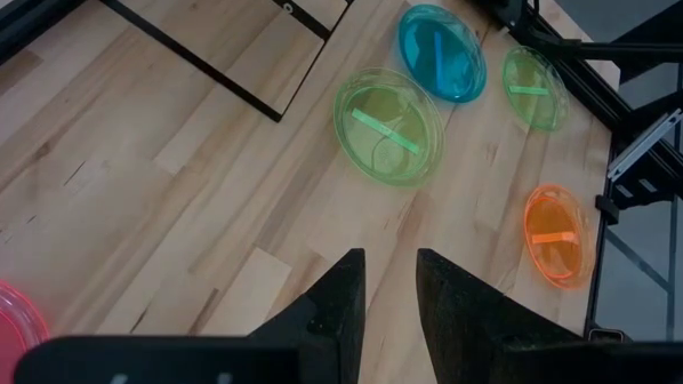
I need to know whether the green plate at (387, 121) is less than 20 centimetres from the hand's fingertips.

no

